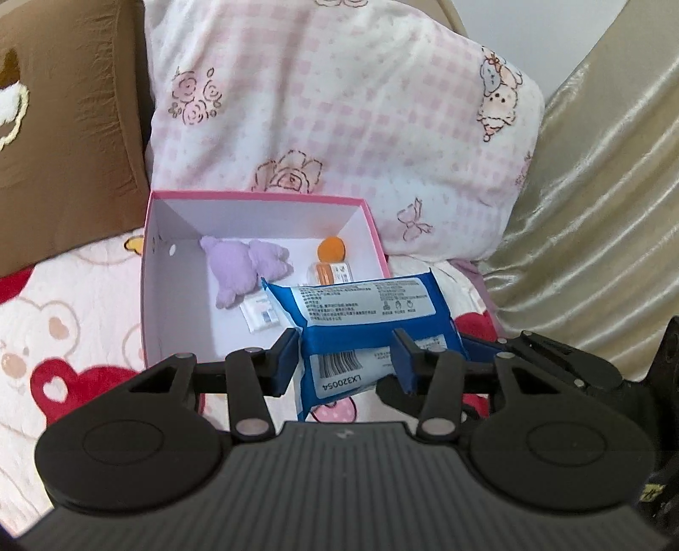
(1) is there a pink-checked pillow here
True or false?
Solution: true
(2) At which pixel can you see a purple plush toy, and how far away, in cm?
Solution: column 246, row 267, 39.7 centimeters
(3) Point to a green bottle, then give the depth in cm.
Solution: I don't see the green bottle anywhere in the frame.
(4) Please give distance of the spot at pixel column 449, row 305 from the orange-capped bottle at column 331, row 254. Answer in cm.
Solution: About 23.9 centimeters apart.
